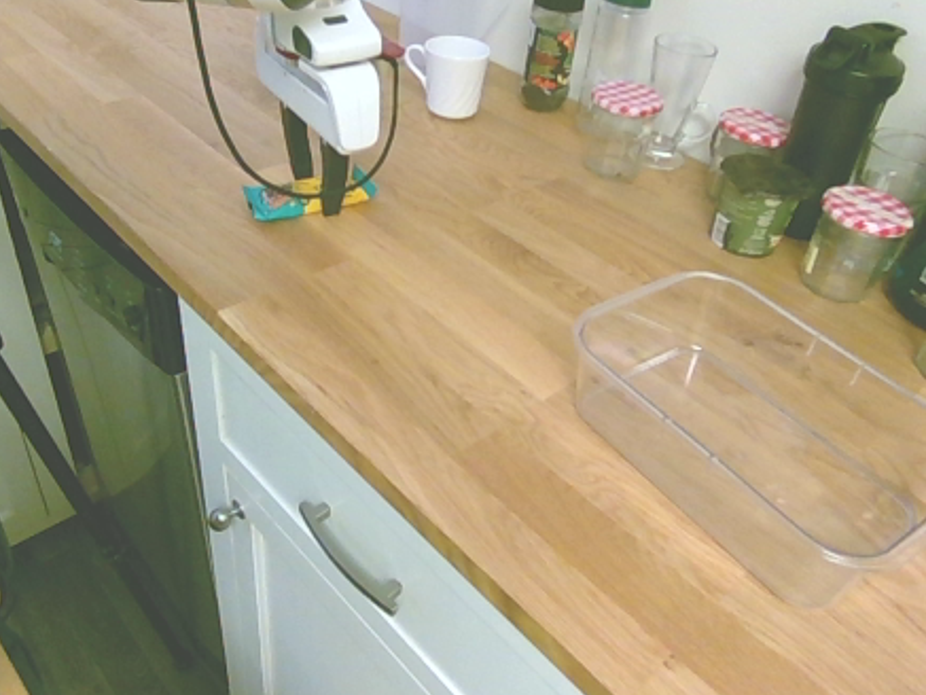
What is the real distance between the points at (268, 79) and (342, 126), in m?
0.166
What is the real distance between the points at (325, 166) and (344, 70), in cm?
11.6
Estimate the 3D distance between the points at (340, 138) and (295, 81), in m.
0.095
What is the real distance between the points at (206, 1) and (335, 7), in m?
0.118
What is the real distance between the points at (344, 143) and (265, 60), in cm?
16.8
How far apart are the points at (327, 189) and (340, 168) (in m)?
0.027
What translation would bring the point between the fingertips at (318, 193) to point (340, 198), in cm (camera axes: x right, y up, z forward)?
2.8, -1.0, -4.0
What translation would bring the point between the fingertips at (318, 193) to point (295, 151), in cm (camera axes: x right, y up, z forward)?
-2.4, 4.4, -0.3
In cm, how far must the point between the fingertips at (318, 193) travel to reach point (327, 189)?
5.7
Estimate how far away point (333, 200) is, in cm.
82.8
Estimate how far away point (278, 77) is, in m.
0.816
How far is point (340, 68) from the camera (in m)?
0.711
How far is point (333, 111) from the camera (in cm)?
71.8
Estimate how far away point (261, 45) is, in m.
0.829
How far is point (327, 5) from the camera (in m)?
0.714
